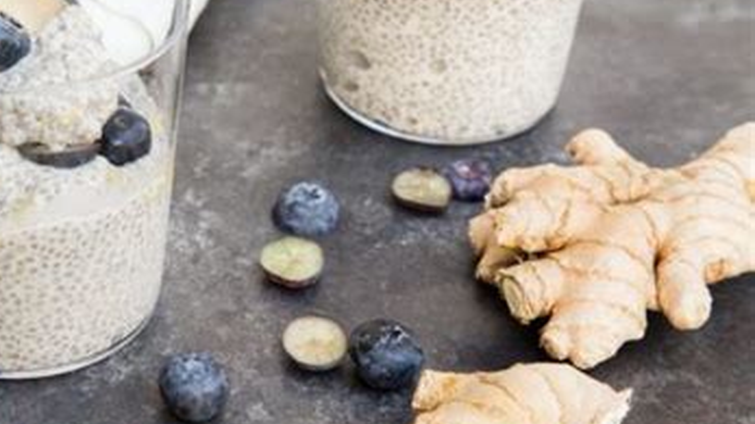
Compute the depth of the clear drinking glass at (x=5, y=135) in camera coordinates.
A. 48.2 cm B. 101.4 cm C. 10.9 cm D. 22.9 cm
A. 48.2 cm
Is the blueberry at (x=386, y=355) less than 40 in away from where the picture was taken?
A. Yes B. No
A. Yes
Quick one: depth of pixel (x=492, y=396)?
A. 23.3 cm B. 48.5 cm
B. 48.5 cm
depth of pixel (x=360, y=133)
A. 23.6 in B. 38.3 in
A. 23.6 in
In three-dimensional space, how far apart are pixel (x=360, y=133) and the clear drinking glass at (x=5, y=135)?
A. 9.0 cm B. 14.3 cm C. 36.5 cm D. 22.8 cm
B. 14.3 cm
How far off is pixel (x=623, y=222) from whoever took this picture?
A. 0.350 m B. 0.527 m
B. 0.527 m
